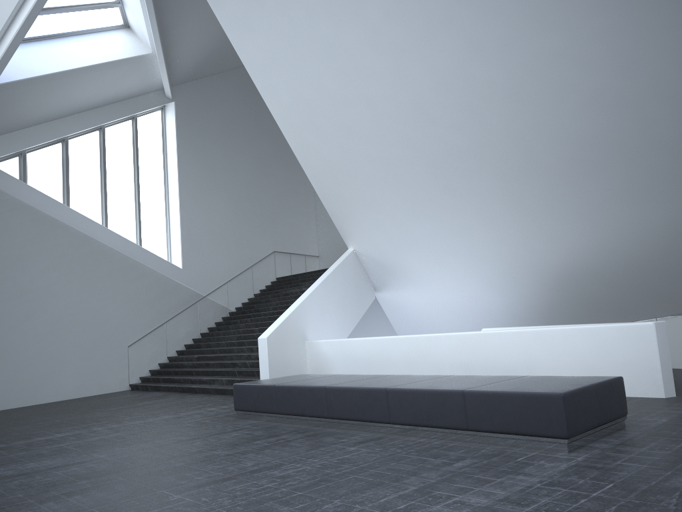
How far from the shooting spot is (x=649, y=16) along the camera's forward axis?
7633 mm

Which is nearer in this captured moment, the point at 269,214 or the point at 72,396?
the point at 72,396

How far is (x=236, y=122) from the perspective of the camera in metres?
23.4

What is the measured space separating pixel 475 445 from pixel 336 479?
1.75 metres

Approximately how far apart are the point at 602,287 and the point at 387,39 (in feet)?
22.8

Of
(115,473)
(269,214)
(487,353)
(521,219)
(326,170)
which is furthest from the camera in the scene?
(269,214)

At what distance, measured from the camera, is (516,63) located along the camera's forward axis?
936cm

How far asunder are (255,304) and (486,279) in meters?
9.53

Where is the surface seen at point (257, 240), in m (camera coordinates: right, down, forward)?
(-3.34, -0.62, 23.57)

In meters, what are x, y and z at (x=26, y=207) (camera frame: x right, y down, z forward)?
(-8.22, -1.26, 15.42)

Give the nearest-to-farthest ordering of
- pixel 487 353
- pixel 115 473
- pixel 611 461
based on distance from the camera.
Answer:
pixel 611 461 < pixel 115 473 < pixel 487 353

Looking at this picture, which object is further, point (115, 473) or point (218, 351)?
point (218, 351)

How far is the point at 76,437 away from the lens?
902cm

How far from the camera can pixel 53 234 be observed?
16.0 meters

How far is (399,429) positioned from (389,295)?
12.4 metres

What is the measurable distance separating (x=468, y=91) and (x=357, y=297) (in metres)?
8.84

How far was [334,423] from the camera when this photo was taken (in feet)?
26.4

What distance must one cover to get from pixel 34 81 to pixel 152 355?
8.48m

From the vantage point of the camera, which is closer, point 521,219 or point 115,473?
point 115,473

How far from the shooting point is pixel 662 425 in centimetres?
660

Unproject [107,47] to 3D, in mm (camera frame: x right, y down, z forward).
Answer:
(-6460, -5778, 16344)

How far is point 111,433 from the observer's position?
915 cm

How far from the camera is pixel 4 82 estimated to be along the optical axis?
1345 centimetres
